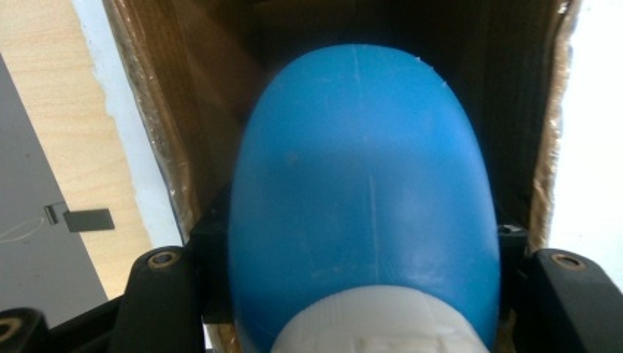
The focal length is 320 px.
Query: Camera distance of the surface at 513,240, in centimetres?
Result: ~7.1 cm
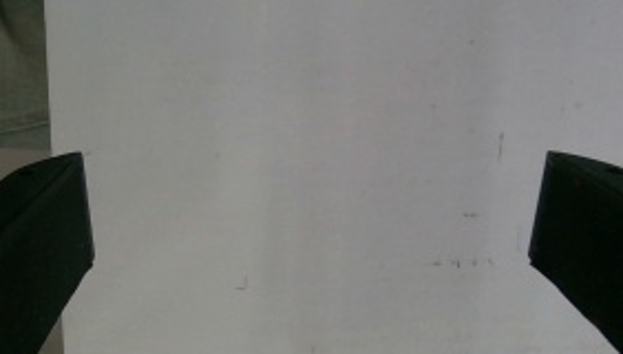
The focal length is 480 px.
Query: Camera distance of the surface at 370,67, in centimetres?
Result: ~25.0 cm
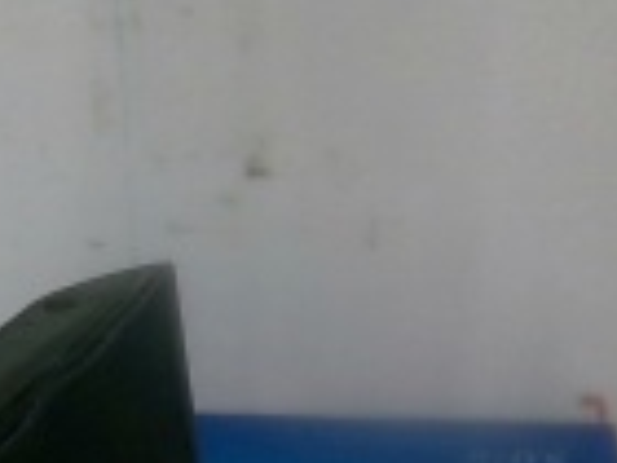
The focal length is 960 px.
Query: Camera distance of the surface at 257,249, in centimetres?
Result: ~32.0 cm
